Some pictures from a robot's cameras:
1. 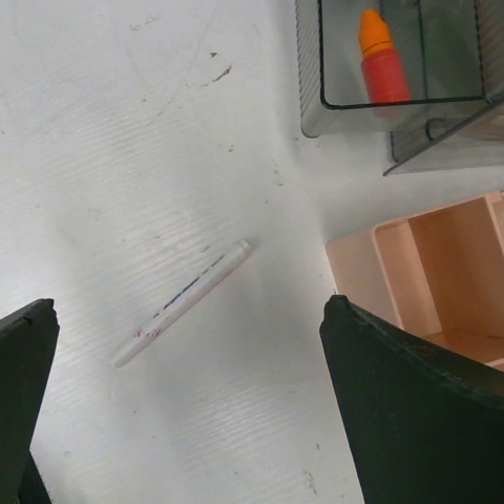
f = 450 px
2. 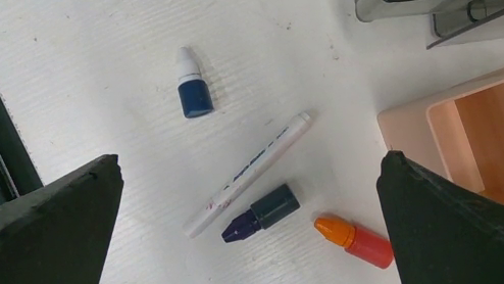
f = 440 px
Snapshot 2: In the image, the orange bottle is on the right.
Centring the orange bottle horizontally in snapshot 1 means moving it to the left.
